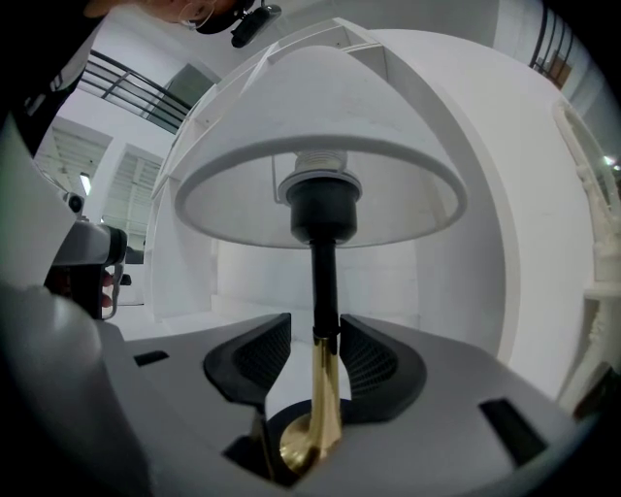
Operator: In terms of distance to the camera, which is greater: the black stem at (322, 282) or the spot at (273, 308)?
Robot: The spot at (273, 308) is further away.
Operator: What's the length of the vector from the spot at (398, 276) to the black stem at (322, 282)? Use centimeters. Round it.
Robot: roughly 25 centimeters
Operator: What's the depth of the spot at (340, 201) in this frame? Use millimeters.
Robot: Depth: 96 millimeters.
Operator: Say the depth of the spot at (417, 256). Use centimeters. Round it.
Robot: Depth: 25 centimeters.
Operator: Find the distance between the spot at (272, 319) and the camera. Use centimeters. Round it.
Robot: Estimated at 9 centimeters.
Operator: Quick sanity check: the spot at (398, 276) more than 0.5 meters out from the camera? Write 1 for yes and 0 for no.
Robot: 0
